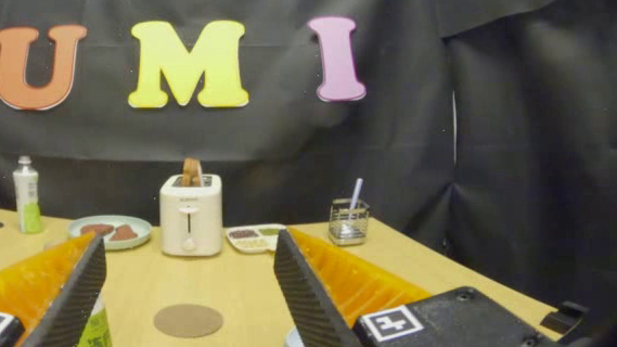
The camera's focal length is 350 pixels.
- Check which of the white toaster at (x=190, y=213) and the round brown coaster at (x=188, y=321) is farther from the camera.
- the white toaster
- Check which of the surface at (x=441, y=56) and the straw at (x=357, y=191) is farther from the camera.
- the surface at (x=441, y=56)
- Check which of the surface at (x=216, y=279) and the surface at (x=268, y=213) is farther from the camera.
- the surface at (x=268, y=213)
